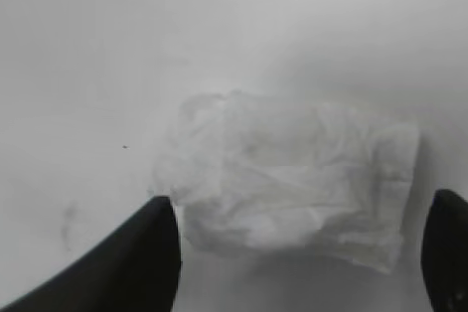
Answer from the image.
### Not the length, the width: how wide is the crumpled white waste paper at (291, 174)? Tell me briefly.
Somewhere near 4.1 cm.

### What's the camera depth reading for the crumpled white waste paper at (291, 174)? Tell me briefly.
Somewhere near 13.1 cm.

### Give me the longest visible dimension of the crumpled white waste paper at (291, 174). Tell me briefly.
Roughly 7.2 cm.

